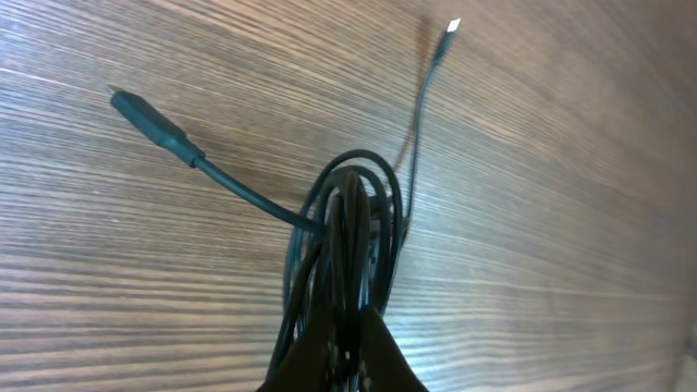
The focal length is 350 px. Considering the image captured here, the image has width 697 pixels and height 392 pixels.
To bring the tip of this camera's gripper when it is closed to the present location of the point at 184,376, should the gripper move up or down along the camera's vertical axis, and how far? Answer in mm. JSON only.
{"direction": "down", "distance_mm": 65}

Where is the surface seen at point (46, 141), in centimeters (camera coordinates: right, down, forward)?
(-12.8, -2.4, 14.8)

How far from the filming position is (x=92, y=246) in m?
0.16

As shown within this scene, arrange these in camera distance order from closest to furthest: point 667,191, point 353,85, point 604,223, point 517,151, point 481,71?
point 353,85 < point 481,71 < point 517,151 < point 604,223 < point 667,191

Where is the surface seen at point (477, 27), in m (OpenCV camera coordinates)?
(0.093, -0.123, 0.254)

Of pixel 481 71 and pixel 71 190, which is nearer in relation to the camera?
pixel 71 190

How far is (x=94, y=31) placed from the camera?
14.9 centimetres

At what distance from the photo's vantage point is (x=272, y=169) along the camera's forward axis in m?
0.20

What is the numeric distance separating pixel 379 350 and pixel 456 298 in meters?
0.25

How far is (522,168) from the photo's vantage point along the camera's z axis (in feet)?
1.00

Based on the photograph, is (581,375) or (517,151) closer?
(517,151)

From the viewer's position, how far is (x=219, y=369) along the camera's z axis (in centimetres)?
20.3

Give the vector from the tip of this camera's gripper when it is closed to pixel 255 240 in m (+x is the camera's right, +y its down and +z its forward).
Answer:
(-0.052, -0.009, 0.105)

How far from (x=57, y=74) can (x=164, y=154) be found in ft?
0.17

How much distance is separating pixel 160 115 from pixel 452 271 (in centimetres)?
23.1

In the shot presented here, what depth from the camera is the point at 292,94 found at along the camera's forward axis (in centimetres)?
19.6

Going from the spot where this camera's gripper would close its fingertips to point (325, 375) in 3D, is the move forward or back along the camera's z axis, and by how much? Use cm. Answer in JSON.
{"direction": "back", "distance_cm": 3.1}

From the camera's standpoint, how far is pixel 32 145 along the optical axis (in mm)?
146

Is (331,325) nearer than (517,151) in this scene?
Yes

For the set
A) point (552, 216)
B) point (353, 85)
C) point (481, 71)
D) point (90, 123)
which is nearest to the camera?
point (90, 123)

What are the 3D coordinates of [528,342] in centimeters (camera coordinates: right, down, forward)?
(18.4, 14.9, 35.8)

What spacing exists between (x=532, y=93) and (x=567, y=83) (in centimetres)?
5.2

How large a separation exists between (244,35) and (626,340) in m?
0.59

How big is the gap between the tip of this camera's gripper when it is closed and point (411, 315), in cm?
19.0

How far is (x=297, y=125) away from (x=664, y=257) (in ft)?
1.88

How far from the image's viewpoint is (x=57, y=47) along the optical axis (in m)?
0.14

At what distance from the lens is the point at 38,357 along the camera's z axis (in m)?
0.16
